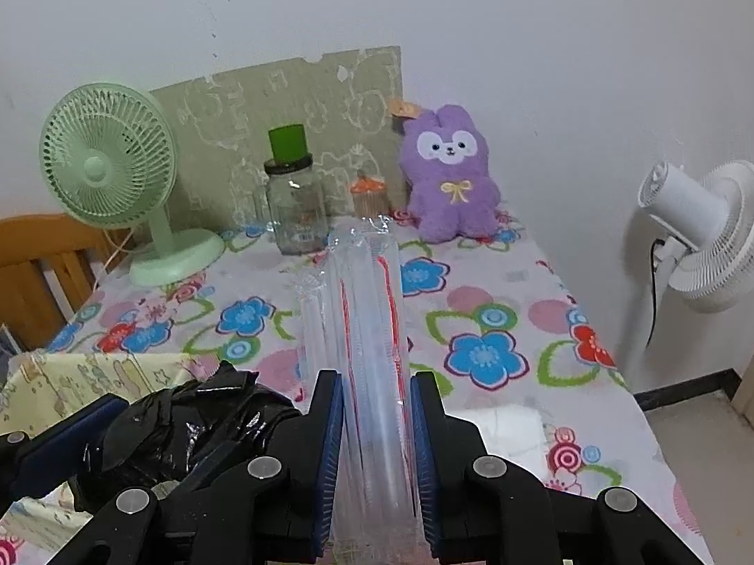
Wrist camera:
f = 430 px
Operator: A sideways reach starts at the white floor fan at x=724, y=222 and ends at the purple plush toy. Which image direction is that, right or left?
Robot: left
Operator: Panning a tight window horizontally from the green fan at x=108, y=146 toward the purple plush toy: is that a pan to the right or left?
Robot: right
Operator: To start with the leftmost of the two items in the image, which should the arm pick up, the white floor fan at x=724, y=222 or the green fan at x=108, y=146?
Robot: the green fan
